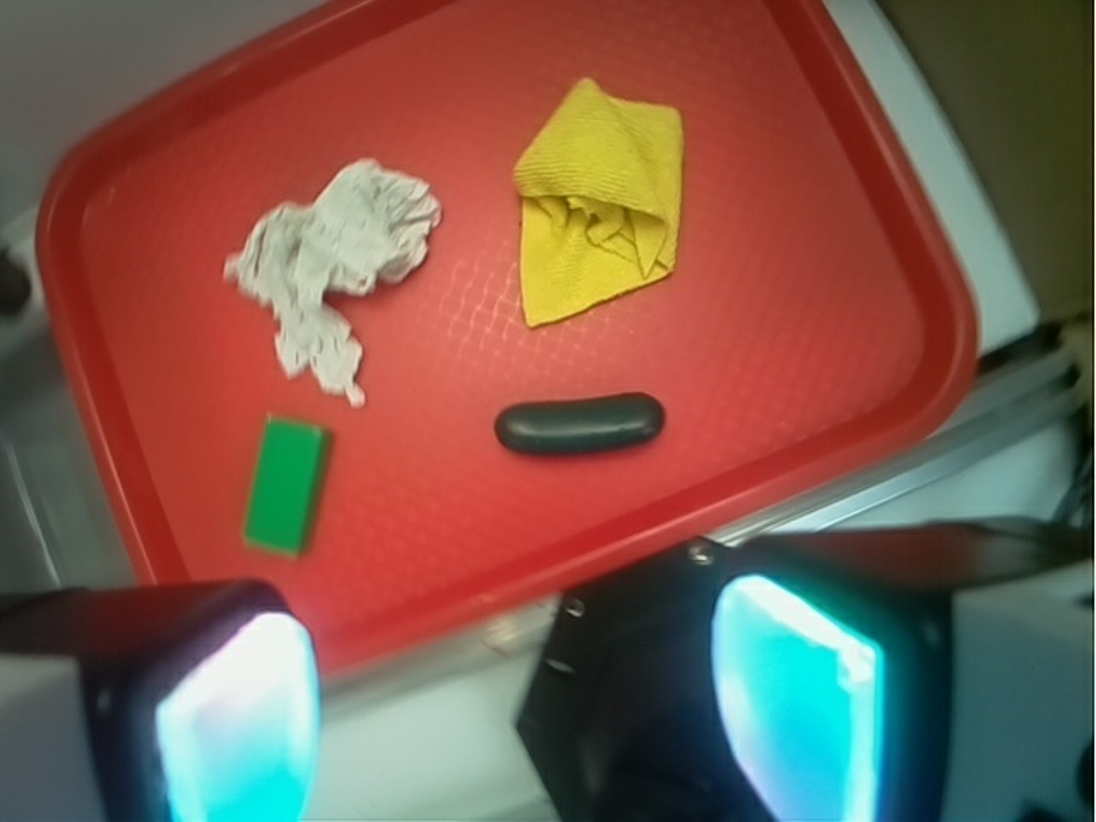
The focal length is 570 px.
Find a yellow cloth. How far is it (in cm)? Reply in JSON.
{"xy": [600, 172], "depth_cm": 22.7}
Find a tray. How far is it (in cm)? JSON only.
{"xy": [805, 343], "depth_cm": 25.6}
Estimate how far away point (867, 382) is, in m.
0.254
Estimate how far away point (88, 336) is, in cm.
28.0
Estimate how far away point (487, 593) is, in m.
0.254
